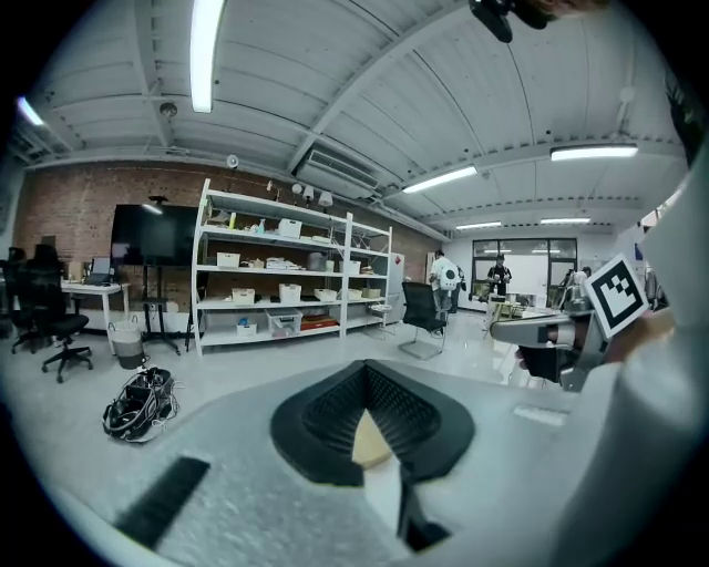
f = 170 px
- Determine whether point x=372, y=254 or point x=442, y=361 is closer to the camera.
= point x=442, y=361
- How far does the camera sit from point x=268, y=259, in feet? Round it. Leave out the unit.
= 7
- I need to know which is nearer the camera, point x=485, y=200 or point x=281, y=346.
= point x=281, y=346
- is point x=334, y=232 further away than 4 feet from cam
True or false?
= True
- Tell me how far into the scene point x=376, y=290 sits, measured from the camera. In feet, please. Round it. Leave out the unit.
= 11
- how far between point x=485, y=200 and point x=372, y=254
In feet, please. Round it. Leave out the unit.
= 11
